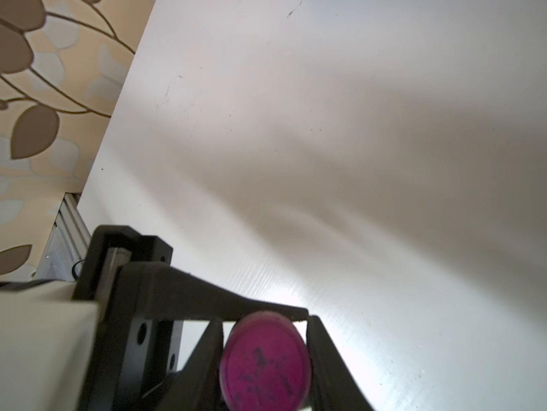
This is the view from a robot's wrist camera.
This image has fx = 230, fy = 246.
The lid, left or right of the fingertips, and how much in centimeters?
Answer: Right: 0.1 cm.
